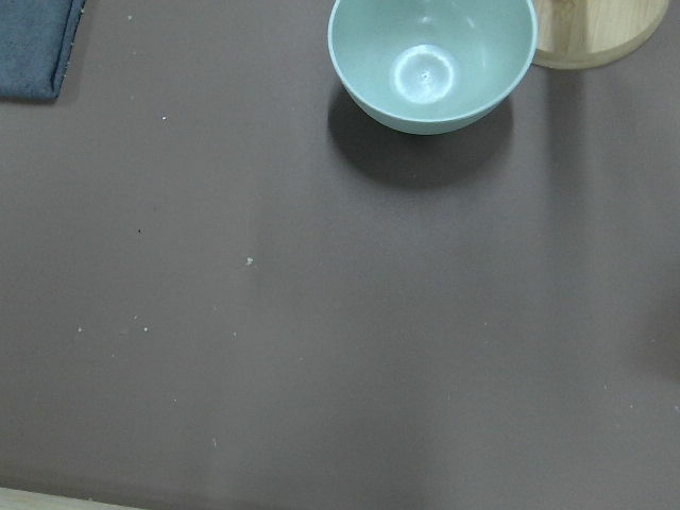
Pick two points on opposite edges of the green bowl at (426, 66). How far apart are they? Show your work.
Physical span ≈ 12.3 cm
Edge pixels: (335, 67), (528, 67)
Span in the image = 528 − 335 = 193 px
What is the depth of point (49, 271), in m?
0.369
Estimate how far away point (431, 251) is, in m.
0.345
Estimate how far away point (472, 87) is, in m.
0.353
